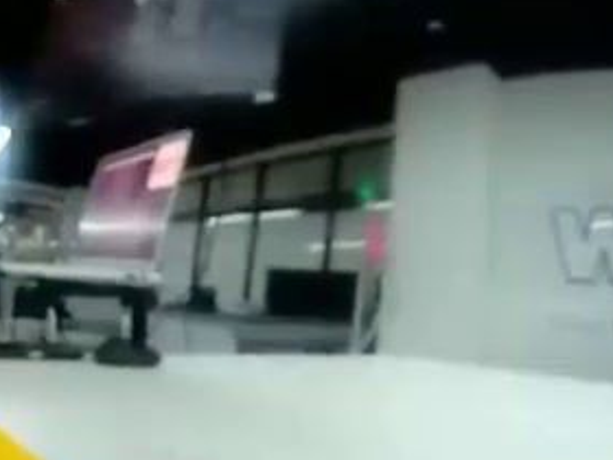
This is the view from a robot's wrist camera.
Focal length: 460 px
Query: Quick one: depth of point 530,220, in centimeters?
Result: Roughly 271 centimeters
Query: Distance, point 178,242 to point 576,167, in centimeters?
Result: Roughly 430 centimeters
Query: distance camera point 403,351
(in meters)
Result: Roughly 2.86 meters
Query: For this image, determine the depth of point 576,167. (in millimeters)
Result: Roughly 2595 millimeters
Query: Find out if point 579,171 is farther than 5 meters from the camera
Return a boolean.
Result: False
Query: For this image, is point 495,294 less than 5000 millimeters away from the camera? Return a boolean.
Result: True
